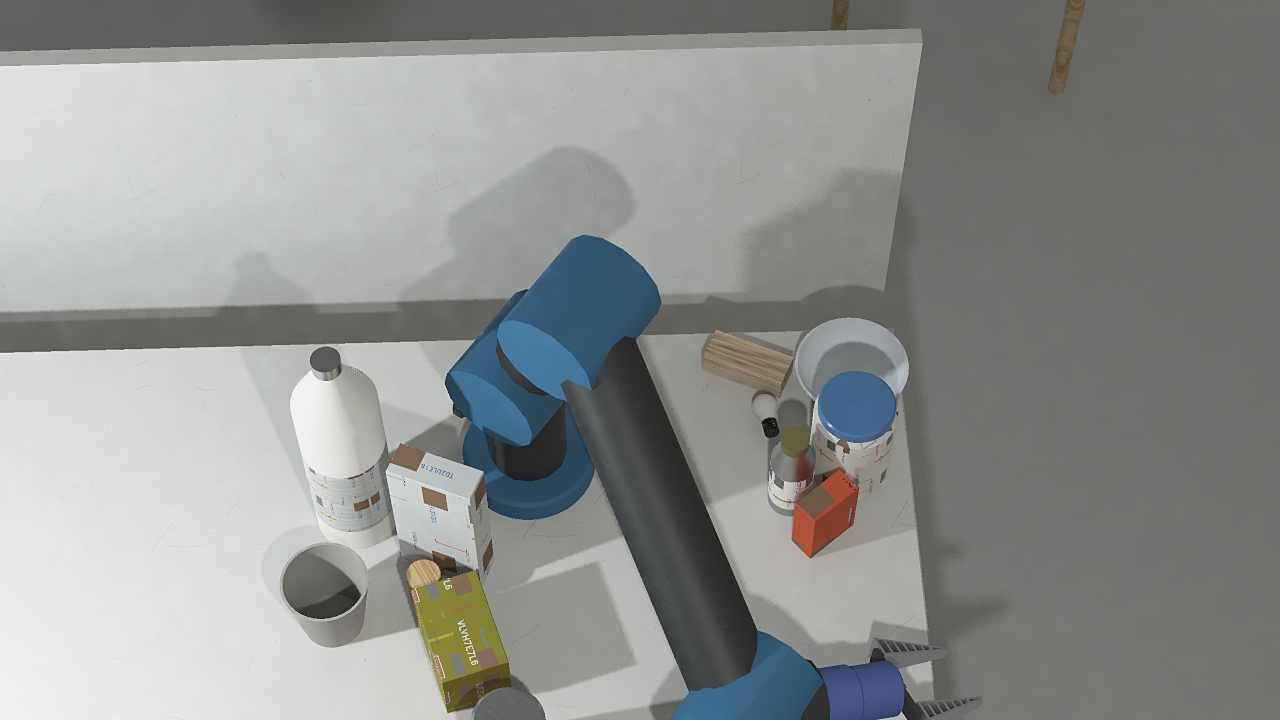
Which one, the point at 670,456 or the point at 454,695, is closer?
the point at 670,456

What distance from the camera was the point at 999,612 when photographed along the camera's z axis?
338.5cm

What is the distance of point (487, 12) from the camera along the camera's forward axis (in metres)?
4.00

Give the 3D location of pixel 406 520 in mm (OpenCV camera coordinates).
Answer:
(-241, 166, 2394)

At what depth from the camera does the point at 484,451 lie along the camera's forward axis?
8.250 ft

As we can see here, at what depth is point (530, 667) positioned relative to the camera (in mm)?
2415

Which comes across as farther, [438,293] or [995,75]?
[995,75]

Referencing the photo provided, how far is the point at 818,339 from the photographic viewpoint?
8.566ft

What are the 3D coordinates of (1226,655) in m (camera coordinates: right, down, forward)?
(0.847, 0.427, 3.348)

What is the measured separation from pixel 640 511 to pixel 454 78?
0.56m

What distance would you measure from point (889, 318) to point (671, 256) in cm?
98.4

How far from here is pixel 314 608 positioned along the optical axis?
2447mm

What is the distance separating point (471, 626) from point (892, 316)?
1.47 metres

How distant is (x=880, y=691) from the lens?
224.1 centimetres

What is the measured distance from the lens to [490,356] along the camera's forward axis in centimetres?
232.4

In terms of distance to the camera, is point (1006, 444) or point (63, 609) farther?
point (1006, 444)

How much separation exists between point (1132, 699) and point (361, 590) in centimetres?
136.1
